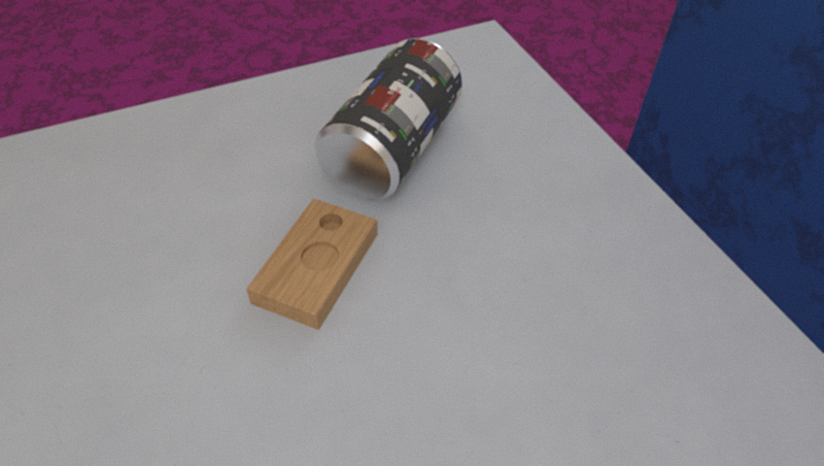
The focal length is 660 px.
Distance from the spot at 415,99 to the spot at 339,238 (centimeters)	11.3
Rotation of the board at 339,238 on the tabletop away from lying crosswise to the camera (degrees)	67
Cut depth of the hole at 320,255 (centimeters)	0.4
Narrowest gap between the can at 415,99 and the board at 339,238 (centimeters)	2.2
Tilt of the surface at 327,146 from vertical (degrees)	0
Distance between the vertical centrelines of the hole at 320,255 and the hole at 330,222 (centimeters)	3.0
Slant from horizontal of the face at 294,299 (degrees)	0
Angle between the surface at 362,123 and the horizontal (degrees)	6
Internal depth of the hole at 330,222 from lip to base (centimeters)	0.9
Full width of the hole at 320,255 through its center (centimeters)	2.4
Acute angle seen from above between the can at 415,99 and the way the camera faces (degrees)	24
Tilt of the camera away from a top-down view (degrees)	41
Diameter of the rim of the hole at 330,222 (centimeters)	1.6
